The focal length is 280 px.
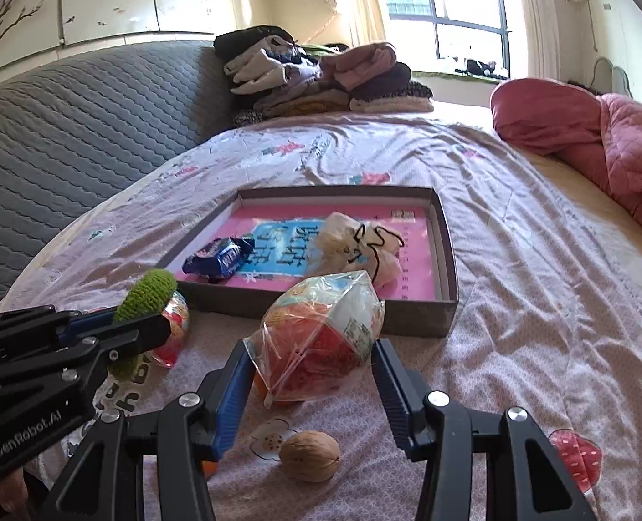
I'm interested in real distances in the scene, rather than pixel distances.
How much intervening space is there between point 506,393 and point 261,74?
1.491m

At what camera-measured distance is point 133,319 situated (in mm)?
115

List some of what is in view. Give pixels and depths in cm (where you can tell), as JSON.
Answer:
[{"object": "walnut", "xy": [311, 456], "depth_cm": 12.3}, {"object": "clear-wrapped snack bag", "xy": [322, 329]}]

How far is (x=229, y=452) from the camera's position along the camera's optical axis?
14.5 cm

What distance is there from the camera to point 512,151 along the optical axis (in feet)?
1.649

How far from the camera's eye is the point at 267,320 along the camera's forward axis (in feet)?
0.367

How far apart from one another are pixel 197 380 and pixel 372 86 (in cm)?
127.8

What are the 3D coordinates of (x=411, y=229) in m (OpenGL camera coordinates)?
(0.110, 0.038, -0.326)

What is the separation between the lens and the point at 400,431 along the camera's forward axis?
73 millimetres

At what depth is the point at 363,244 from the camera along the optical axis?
24.5 cm

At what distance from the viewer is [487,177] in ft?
1.441

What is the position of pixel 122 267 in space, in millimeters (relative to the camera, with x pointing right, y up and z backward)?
(-297, -7, -343)

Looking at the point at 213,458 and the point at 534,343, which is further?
the point at 534,343

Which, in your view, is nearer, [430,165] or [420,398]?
[420,398]

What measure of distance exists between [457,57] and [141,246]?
132.70 inches

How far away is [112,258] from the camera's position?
0.355 m

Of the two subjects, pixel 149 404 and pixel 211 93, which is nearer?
pixel 149 404

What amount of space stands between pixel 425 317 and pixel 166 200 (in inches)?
22.01
